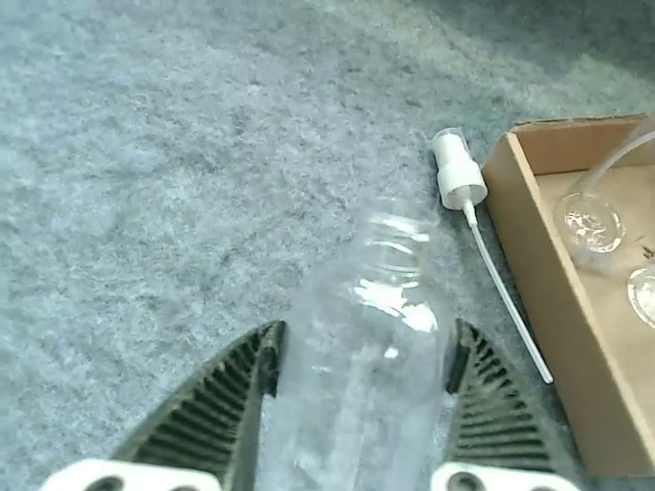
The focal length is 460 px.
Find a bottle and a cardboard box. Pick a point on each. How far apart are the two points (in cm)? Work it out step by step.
Bottle: pixel (369, 345), depth ~ 12.8 cm
Cardboard box: pixel (597, 345), depth ~ 17.6 cm
Offset across the image ~ 9.0 cm
Depth offset = 17.6 - 12.8 = 4.8 cm
Total distance = sqrt(offset across the image**2 + depth offset**2) = sqrt(9.0**2 + 4.8**2) = 10.2 cm
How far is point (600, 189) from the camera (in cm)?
25.8
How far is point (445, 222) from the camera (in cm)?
23.9
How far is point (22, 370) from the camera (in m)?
0.185
